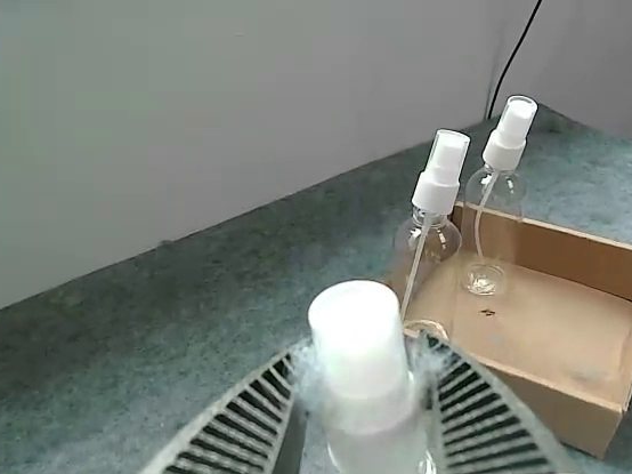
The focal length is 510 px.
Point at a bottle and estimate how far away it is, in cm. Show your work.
Location: (494, 189)
Endpoints: (466, 191), (522, 198)
Size in pixels = sqrt((522 - 466)^2 + (198 - 191)^2) = 56 px
True size ≈ 3.8 cm
Distance = focal length * true size / size in pixels = 510 * 3.8 / 56 = 34.6 cm
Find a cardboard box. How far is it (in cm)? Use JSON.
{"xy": [562, 336], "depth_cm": 35.7}
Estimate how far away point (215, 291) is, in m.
0.406
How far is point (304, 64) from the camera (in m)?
0.458
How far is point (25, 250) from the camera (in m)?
0.390
